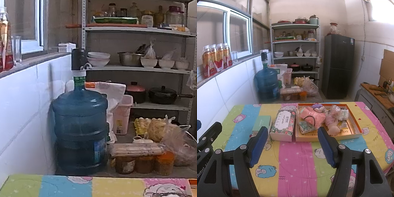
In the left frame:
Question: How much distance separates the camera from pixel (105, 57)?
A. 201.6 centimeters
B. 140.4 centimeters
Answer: A

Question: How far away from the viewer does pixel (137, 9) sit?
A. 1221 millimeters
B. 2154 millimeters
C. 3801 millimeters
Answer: B

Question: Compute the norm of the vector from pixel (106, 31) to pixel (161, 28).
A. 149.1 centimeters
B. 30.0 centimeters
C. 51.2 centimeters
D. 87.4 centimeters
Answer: C

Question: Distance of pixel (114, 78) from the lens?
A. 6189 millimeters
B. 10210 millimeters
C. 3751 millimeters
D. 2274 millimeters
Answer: D

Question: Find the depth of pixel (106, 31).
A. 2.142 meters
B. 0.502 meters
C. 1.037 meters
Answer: A

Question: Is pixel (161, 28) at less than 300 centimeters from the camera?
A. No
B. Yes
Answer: B

